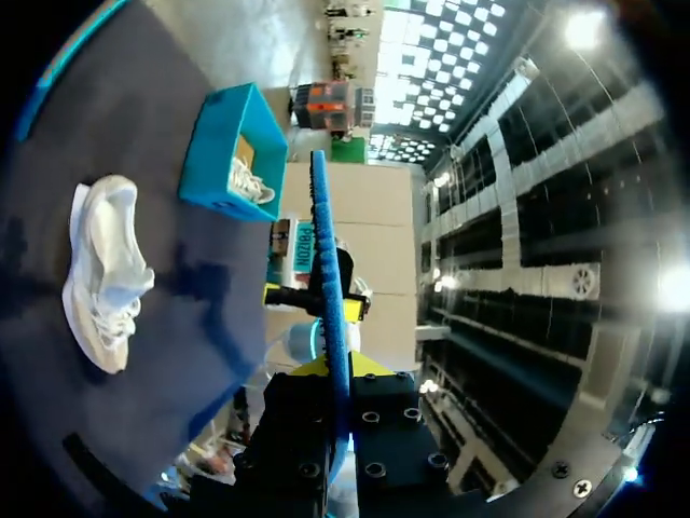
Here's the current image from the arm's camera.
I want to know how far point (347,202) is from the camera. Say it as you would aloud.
two hundred fifty-five centimetres

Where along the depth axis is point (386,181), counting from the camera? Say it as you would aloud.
two hundred sixty centimetres

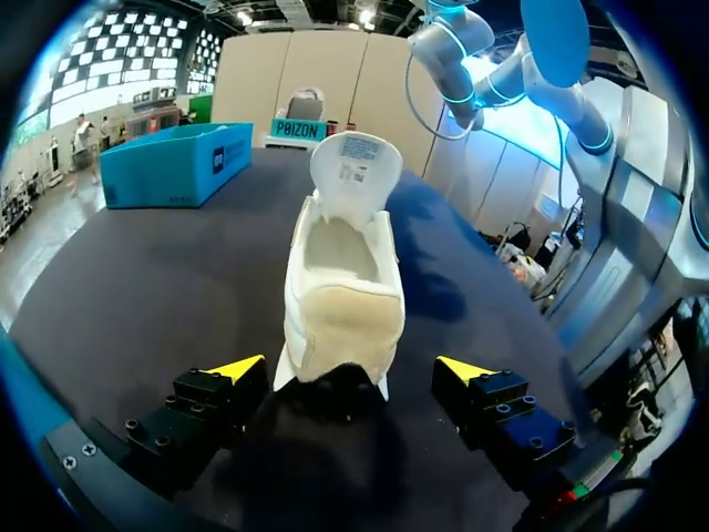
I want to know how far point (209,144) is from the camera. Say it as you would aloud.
thirty-four centimetres

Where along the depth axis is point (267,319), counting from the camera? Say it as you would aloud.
twenty-two centimetres

